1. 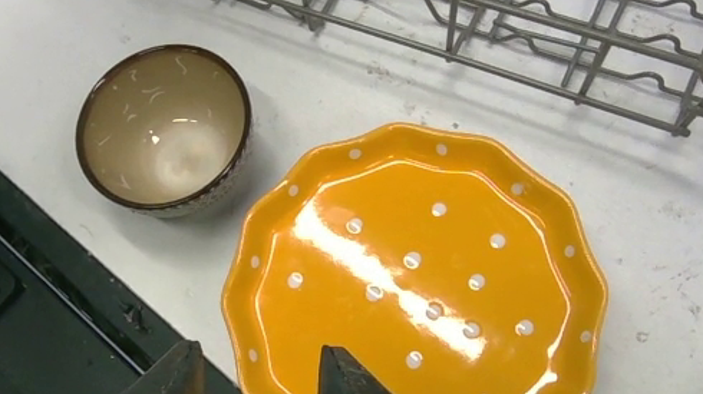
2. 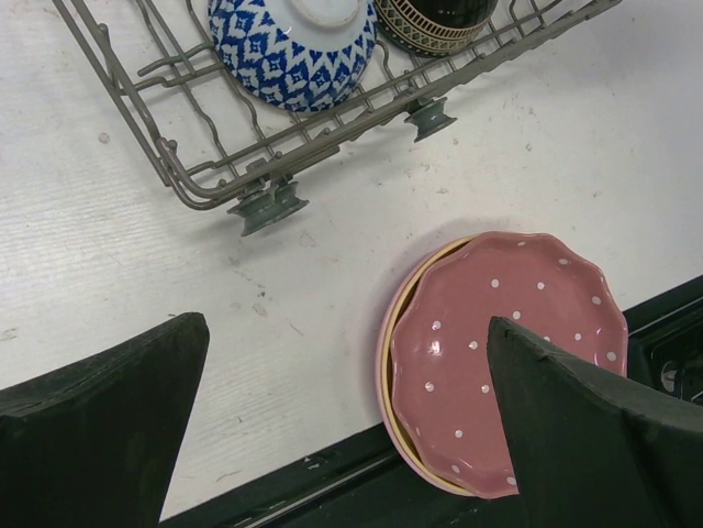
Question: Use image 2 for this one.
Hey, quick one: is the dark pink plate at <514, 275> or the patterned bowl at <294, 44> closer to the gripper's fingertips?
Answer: patterned bowl

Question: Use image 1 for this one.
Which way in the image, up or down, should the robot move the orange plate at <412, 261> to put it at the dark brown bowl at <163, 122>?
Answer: up

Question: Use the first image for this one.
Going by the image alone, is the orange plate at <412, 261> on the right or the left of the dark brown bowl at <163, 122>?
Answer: right

